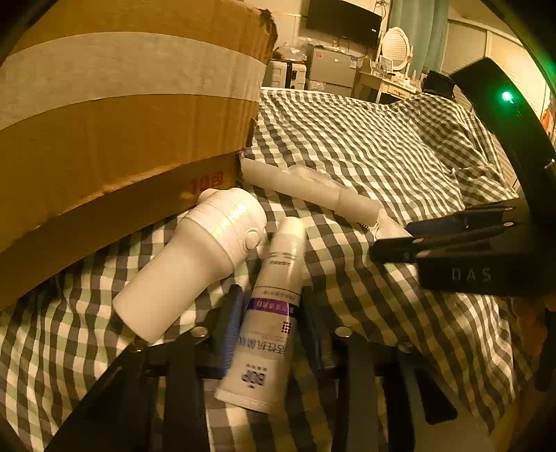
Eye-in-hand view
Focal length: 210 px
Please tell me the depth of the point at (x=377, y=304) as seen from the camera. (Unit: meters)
Approx. 0.119 m.
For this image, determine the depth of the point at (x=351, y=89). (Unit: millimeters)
Approx. 1364 mm.
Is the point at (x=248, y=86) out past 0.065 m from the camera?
Yep.
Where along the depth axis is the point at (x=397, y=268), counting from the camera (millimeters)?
Approx. 139 mm.
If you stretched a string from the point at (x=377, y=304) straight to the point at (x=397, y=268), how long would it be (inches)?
Approx. 1.5 in.
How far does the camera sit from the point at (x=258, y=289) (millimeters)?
Approx. 104 mm.
